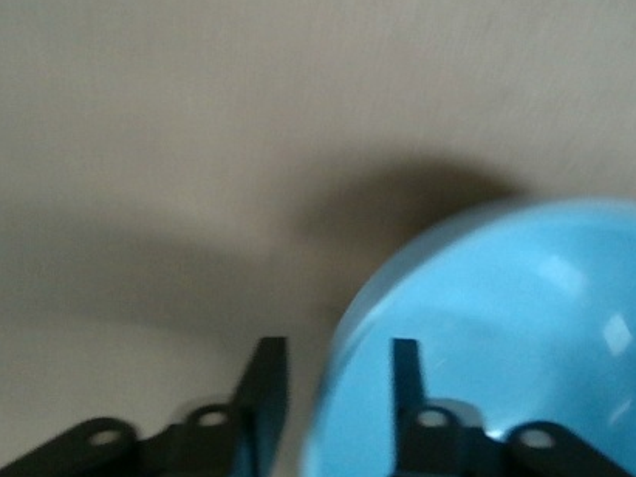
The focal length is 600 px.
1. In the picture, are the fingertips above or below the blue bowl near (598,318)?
below
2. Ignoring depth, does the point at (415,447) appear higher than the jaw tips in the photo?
no
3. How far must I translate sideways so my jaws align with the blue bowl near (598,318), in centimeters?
right: 8.4 cm
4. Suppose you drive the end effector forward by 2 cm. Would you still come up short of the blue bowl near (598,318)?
yes
